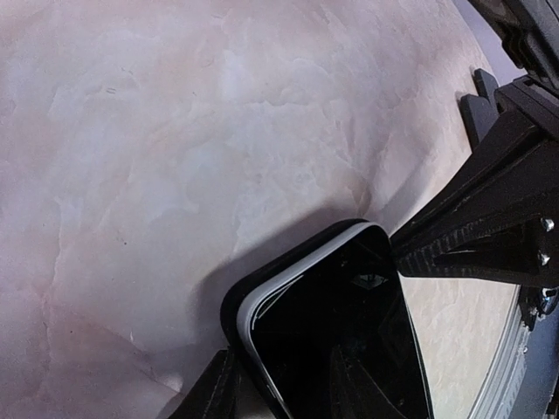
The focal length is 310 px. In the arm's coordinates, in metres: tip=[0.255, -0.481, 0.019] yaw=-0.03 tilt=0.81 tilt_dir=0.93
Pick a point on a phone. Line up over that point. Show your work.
Phone: pixel (319, 318)
Spot straight below the gripper: (284, 362)
Offset right in the picture ≈ 0.013 m
Offset up in the picture ≈ 0.015 m
Picture right, in the arm's axes = (cos(yaw), sin(yaw)) = (cos(-0.03), sin(-0.03)) = (1.000, -0.030)
Picture up, in the arm's axes = (-sin(yaw), cos(yaw)) = (0.030, 1.000)
Move = offset right · picture right + offset up · picture up = 0.013 · (1.000, -0.030) + 0.015 · (0.030, 1.000) = (0.013, 0.015) m
Target = tip + move = (0.255, -0.481) + (0.013, 0.015) = (0.268, -0.466) m
Length of the move = √(0.013² + 0.015²) = 0.01985 m
Already lined up (within 0.02 m)? 0.01985 < 0.02, so yes
